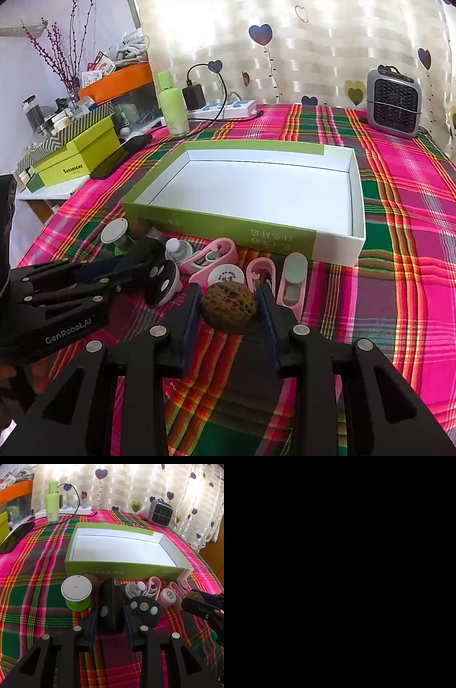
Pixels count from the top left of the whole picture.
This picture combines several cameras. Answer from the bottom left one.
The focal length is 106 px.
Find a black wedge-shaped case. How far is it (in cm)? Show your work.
Location: (110, 602)
Endpoints: (98, 604), (123, 605)
Size in the image = sqrt((123 - 98)**2 + (605 - 604)**2) = 25 px
Actual size ~ 2.8 cm
Distance = focal length * actual size / size in the image = 106 * 2.8 / 25 = 11.9 cm
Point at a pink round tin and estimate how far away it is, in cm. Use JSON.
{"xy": [168, 596], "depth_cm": 13.7}
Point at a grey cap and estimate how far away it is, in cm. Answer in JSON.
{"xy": [131, 591], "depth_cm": 13.9}
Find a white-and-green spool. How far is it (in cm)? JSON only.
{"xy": [76, 592], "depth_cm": 10.7}
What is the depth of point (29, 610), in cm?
10.7
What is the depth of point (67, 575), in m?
0.142
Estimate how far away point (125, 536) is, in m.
0.261
